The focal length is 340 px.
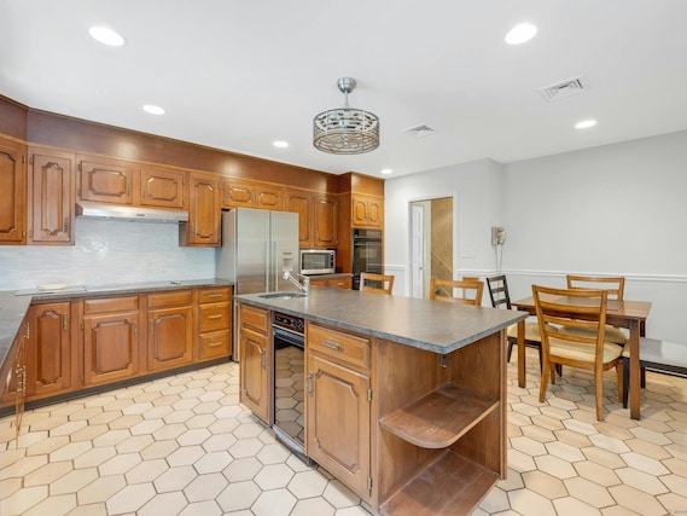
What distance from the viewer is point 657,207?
3.45 m

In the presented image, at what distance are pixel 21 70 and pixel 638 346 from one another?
4604mm

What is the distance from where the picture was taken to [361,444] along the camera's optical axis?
1571mm

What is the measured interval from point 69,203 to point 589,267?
535cm

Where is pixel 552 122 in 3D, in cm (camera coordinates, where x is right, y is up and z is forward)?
(191, 124, 307)

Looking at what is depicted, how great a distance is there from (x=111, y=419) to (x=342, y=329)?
2104 mm

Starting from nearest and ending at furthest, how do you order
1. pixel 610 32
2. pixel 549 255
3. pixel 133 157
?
1. pixel 610 32
2. pixel 133 157
3. pixel 549 255

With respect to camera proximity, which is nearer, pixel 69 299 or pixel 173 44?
pixel 173 44

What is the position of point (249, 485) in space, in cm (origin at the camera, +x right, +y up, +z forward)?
(-51, -122, 183)

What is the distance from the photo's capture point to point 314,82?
2.32 metres

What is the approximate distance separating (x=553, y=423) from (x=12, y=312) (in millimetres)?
3655

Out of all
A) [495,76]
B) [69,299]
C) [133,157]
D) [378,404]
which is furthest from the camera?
[133,157]

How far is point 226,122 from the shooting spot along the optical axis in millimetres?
3067

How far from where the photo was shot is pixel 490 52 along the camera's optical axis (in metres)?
1.97

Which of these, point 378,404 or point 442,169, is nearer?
point 378,404

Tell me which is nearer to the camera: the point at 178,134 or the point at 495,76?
the point at 495,76

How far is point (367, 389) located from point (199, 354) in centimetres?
256

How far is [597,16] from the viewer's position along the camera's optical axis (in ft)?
5.49

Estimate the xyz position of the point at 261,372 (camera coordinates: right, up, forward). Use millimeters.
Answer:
(-550, -771, 2283)

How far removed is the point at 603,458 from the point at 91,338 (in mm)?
3819

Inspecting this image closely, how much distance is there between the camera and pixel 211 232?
3824mm

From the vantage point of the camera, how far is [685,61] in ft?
6.74

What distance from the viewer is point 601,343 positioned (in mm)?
2375
